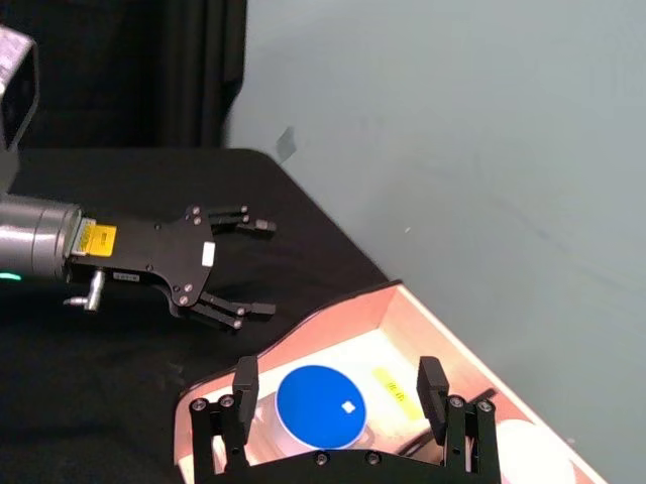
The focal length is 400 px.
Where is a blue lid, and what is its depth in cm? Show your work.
Location: (319, 403)
Edges: (279, 386), (363, 428)
Apparent size = √((363 - 279)² + (428 - 386)²) = 94 px
Real size ≈ 5.1 cm
Depth = focal length · real size / apparent size = 400 · 5.1 / 94 = 21.7 cm
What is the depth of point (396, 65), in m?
0.519
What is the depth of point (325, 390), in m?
0.228
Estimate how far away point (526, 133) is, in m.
0.394
